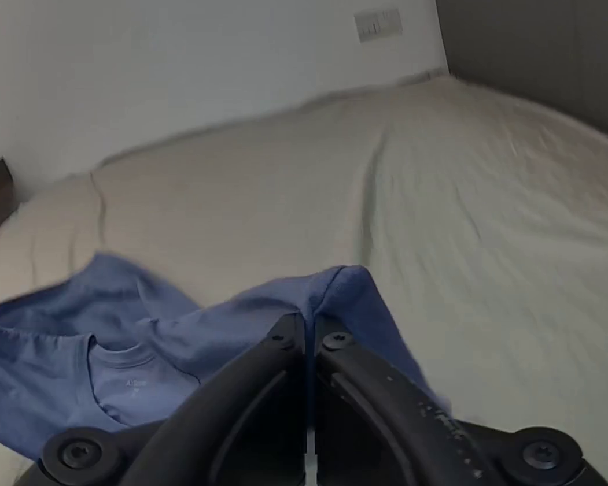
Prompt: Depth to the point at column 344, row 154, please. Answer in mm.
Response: 704 mm

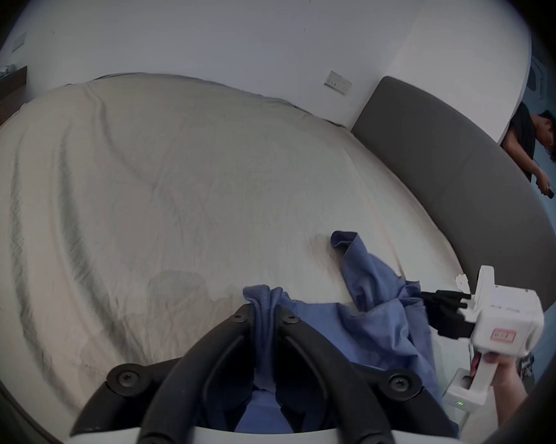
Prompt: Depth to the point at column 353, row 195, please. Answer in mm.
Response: 394 mm

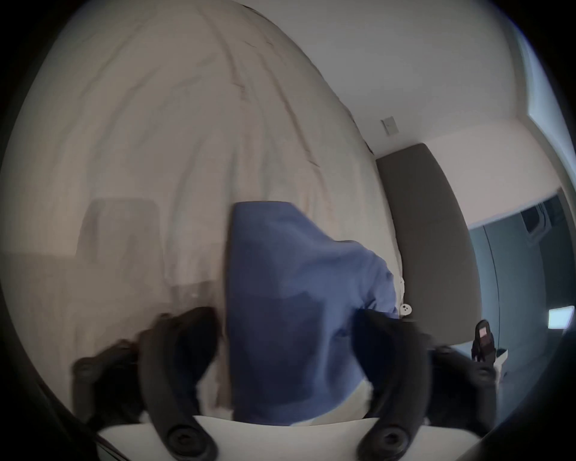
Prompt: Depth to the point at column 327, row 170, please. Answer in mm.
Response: 249 mm

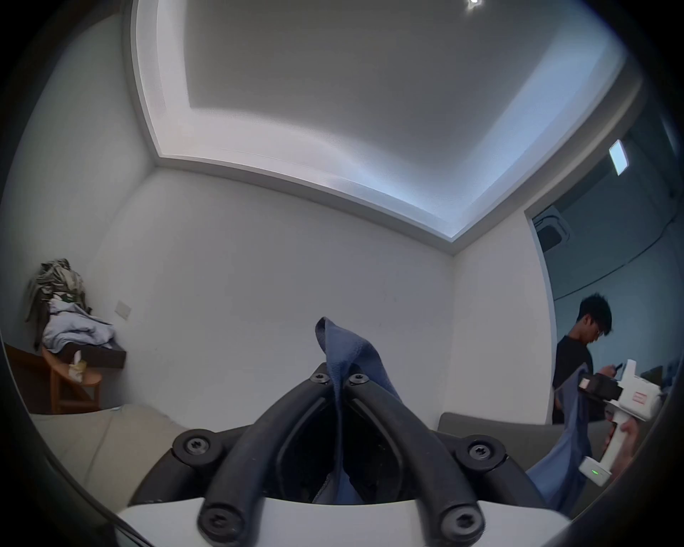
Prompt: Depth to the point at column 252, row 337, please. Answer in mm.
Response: 1111 mm

